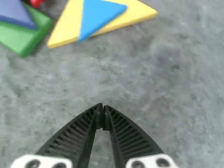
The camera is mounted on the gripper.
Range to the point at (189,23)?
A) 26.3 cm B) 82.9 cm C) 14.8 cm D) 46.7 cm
C

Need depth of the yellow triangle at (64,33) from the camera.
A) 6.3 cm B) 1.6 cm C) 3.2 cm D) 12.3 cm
D

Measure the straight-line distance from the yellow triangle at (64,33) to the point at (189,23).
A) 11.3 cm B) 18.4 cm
A

